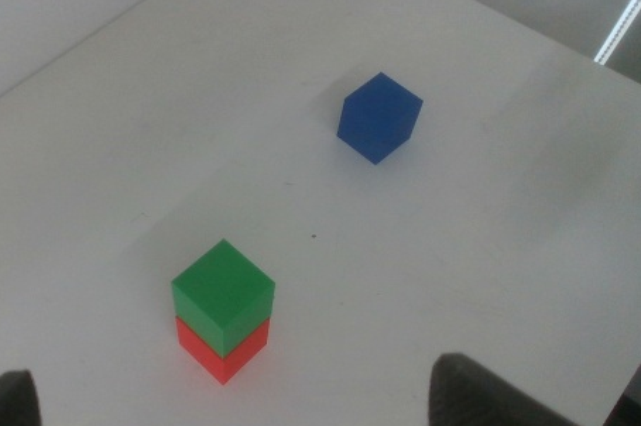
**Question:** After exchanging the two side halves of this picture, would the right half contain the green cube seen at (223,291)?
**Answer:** yes

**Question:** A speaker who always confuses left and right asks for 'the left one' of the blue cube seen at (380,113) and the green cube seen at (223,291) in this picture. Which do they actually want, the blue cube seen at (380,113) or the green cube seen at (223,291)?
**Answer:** the blue cube

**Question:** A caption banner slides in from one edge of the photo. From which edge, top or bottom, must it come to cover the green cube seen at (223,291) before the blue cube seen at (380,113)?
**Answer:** bottom

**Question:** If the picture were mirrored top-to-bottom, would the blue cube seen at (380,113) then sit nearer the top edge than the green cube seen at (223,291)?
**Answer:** no

